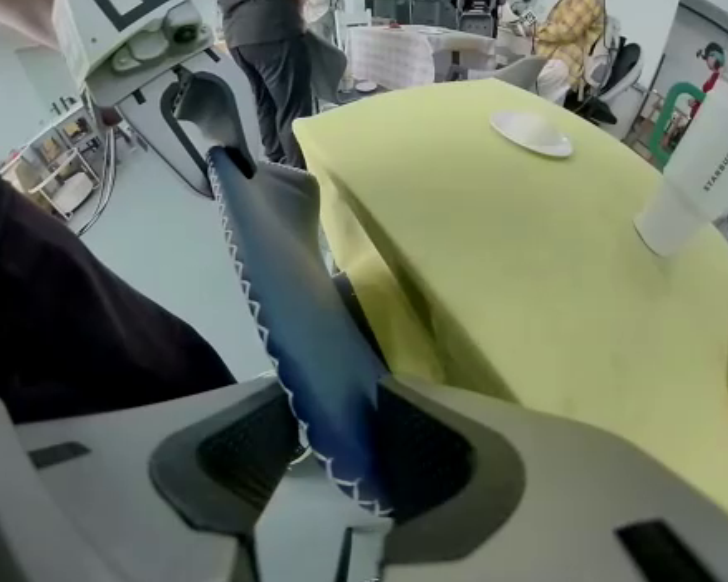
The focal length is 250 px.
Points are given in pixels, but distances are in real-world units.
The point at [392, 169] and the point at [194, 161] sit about 22.7cm from each other.
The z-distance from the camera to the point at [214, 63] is 12.6cm.
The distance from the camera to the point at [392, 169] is 29.2cm.
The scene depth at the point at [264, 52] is 75.7cm.
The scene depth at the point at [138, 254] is 121.8cm.
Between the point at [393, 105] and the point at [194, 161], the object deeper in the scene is the point at [393, 105].
